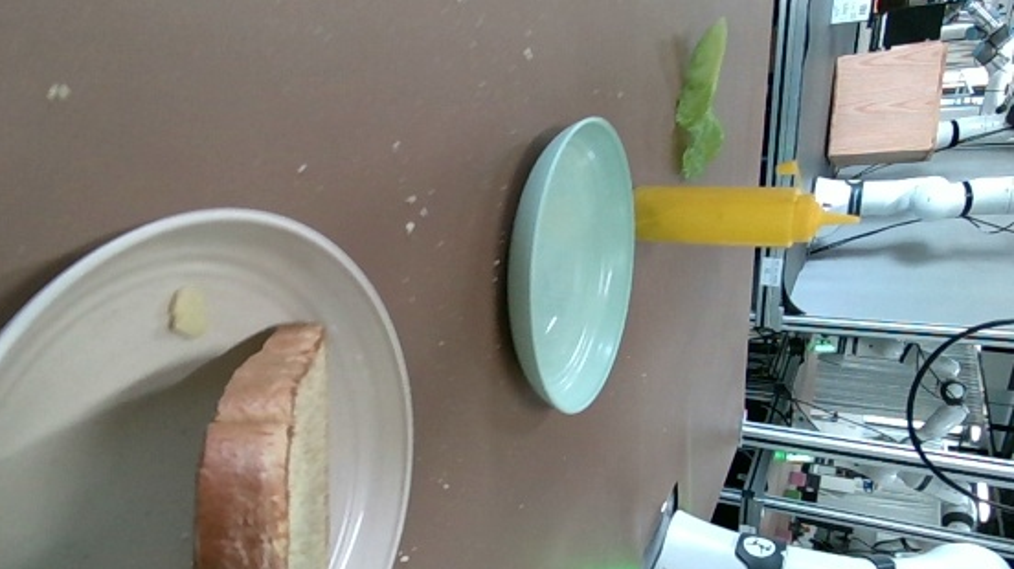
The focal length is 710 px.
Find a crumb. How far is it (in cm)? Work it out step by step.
Position in the image: (184, 314)
Opposite edges: (187, 287), (187, 338)
Size in the image = 338 - 287 = 51 px
Real size ≈ 1.7 cm
Depth = focal length × real size / size in the image = 710 × 1.7 / 51 = 23.7 cm
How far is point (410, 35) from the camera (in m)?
0.325
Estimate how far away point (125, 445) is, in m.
0.216
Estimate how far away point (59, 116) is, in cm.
19.4
